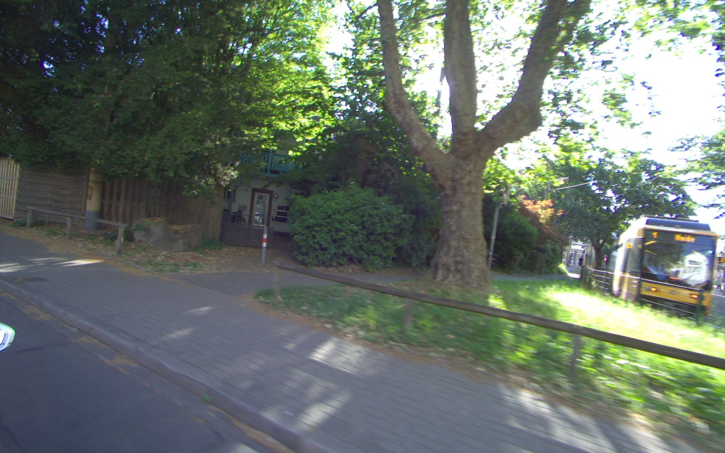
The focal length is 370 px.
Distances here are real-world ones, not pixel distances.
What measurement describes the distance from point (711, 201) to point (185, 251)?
25283 millimetres

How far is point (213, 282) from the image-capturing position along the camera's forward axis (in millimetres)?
6799

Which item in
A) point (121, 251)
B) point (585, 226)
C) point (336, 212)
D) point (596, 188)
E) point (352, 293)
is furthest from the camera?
point (596, 188)

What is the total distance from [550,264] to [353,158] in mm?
21049

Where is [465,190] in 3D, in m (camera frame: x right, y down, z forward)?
(2.61, -1.14, 9.57)

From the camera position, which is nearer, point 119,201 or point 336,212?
point 336,212

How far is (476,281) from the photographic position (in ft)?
30.4

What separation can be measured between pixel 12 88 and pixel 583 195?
123 ft

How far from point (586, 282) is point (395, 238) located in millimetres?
10631

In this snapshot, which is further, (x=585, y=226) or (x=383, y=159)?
(x=585, y=226)

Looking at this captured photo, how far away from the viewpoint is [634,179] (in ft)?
108

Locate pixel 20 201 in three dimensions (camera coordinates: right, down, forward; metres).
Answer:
(-10.18, -1.00, 11.05)

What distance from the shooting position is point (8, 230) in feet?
31.7

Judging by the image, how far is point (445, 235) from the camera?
32.5 ft

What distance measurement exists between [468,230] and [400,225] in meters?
2.95

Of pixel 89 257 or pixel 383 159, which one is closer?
pixel 89 257

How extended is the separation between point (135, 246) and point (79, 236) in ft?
5.75

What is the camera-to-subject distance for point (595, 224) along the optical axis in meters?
31.8

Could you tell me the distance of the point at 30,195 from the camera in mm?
11103

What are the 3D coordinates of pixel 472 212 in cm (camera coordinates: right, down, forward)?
(281, -60, 964)

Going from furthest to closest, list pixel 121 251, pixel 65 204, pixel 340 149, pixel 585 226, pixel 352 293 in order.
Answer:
1. pixel 585 226
2. pixel 340 149
3. pixel 65 204
4. pixel 121 251
5. pixel 352 293

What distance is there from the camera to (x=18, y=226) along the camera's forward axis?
1043cm

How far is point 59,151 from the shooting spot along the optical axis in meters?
10.6
